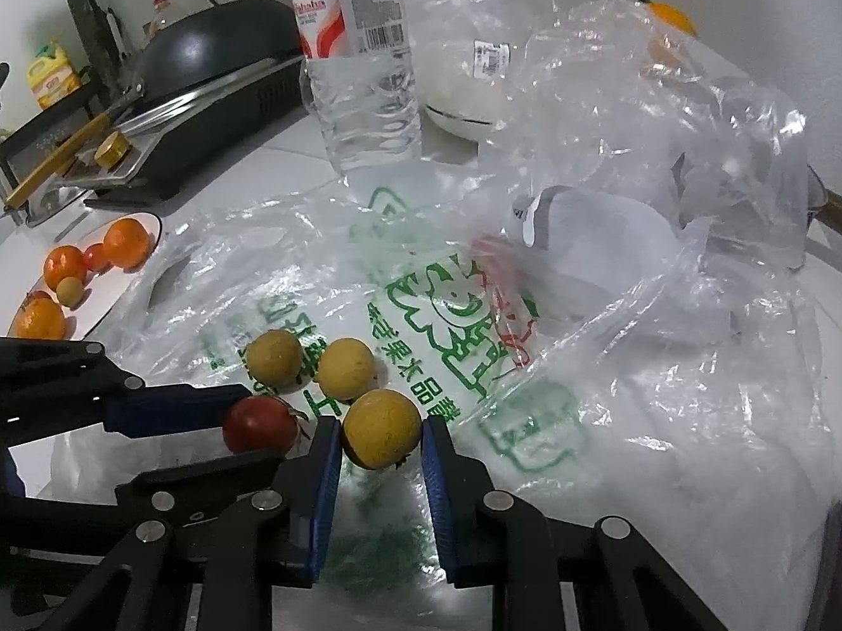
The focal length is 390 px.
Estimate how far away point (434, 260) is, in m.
0.189
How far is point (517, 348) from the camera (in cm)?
15.5
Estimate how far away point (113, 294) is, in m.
0.257
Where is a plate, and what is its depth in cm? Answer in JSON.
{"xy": [105, 288], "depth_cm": 26.6}
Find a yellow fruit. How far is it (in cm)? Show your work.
Pixel: (383, 419)
Endpoints: (382, 389), (382, 468)
Size in the image = 468 - 389 = 79 px
Physical size: about 2.5 cm
Distance = focal length * physical size / size in the image = 390 * 2.5 / 79 = 12.3 cm
